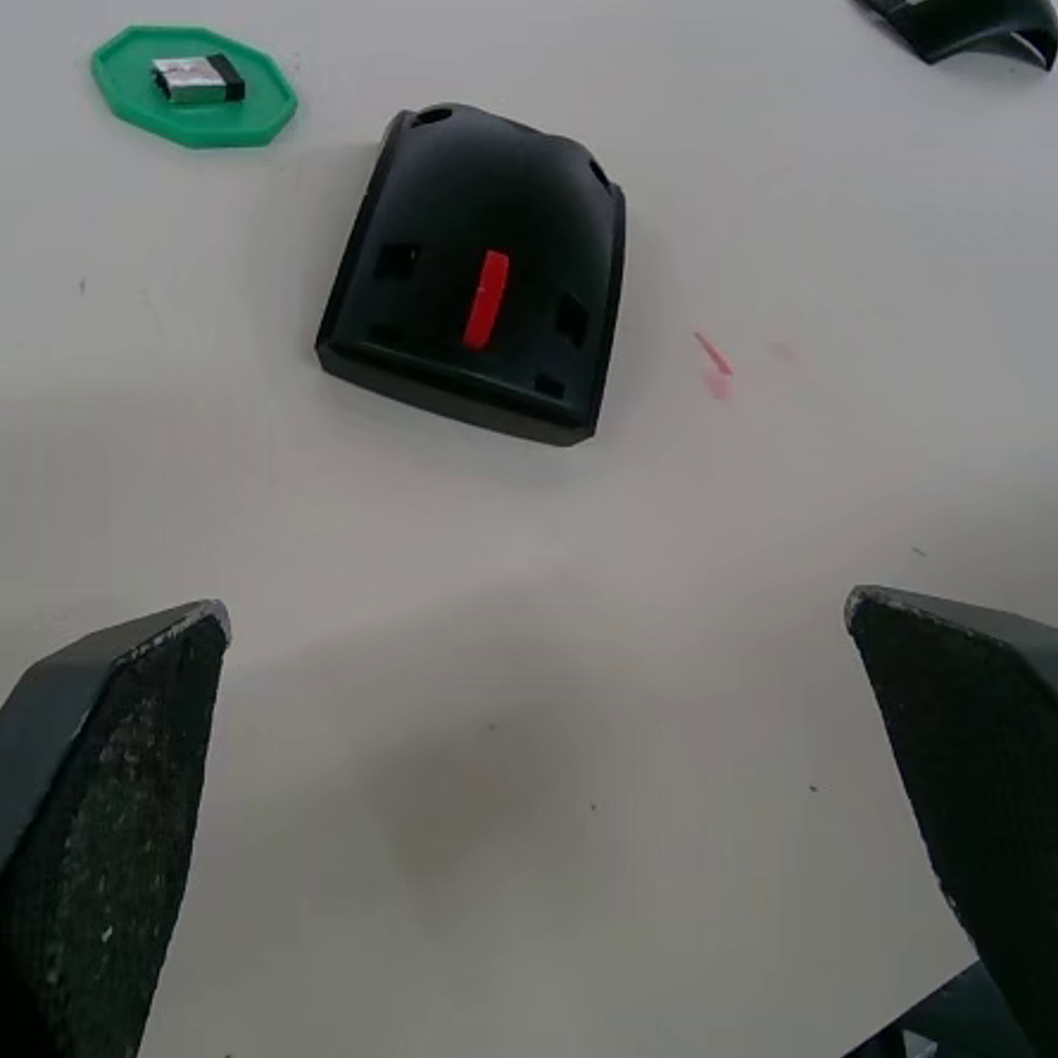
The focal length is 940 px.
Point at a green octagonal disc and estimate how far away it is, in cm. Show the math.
Pixel: (248, 122)
Edges: (100, 47), (284, 124)
Span in the image = sqrt((284 - 100)**2 + (124 - 47)**2) = 199 px
Physical span ~ 4.6 cm
Depth = focal length * physical span / span in the image = 940 * 4.6 / 199 = 21.7 cm
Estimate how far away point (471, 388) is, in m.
0.175
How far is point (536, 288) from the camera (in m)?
0.186
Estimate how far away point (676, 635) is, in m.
0.163
